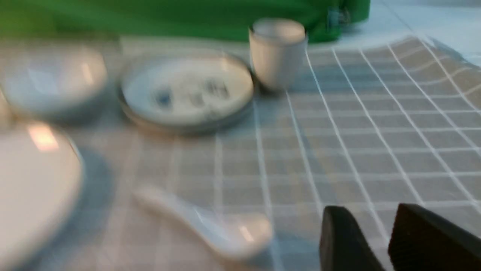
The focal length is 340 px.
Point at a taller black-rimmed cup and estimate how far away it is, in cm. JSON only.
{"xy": [278, 35], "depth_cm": 48.2}
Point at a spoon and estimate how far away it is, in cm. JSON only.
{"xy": [236, 234], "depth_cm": 30.4}
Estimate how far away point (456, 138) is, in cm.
41.0
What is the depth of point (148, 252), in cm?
29.6
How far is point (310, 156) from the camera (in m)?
0.386
